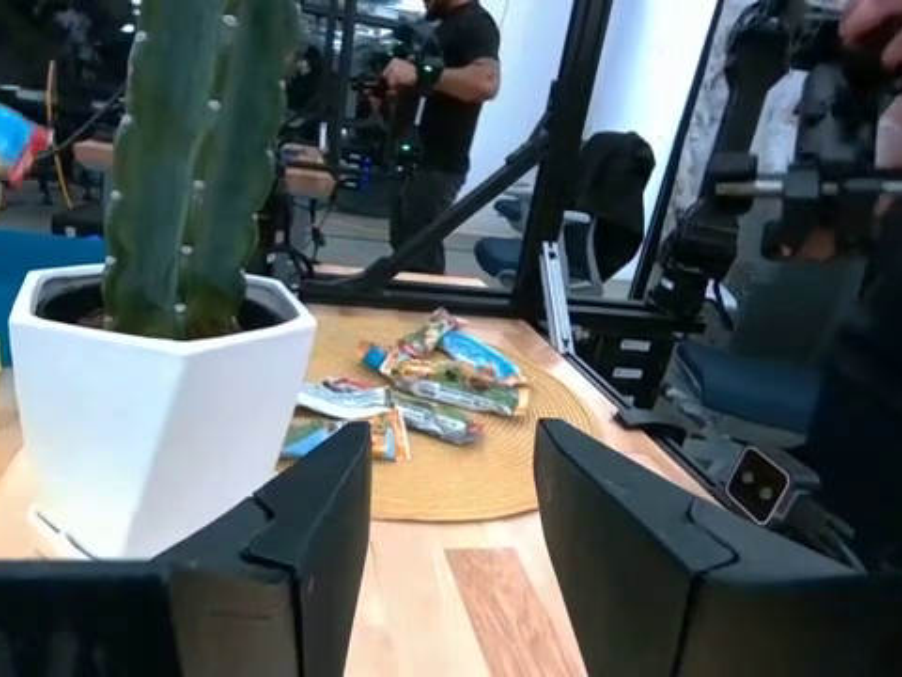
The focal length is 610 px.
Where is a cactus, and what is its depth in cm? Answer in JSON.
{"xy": [213, 47], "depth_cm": 24.2}
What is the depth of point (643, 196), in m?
2.566
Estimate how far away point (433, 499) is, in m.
0.422
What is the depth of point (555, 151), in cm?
75.7
